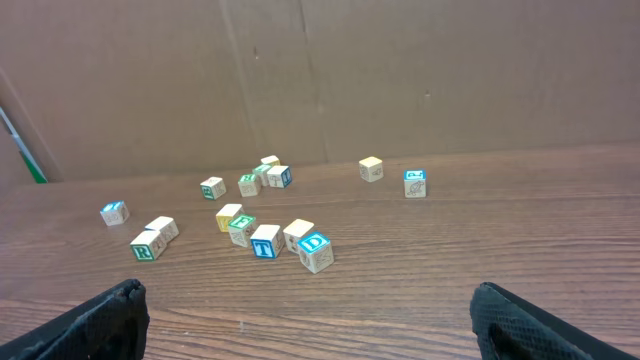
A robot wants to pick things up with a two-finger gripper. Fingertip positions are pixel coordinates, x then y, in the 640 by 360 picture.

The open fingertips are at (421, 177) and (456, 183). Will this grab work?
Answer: No

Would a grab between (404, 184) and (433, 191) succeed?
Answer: Yes

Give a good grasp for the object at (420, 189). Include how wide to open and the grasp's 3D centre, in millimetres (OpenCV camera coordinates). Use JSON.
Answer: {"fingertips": [[398, 186], [433, 193]], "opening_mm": 54, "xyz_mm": [147, 17, 484]}

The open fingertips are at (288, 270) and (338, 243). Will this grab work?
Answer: Yes

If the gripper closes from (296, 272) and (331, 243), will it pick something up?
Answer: Yes

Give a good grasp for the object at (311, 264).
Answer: [[297, 269], [333, 247]]

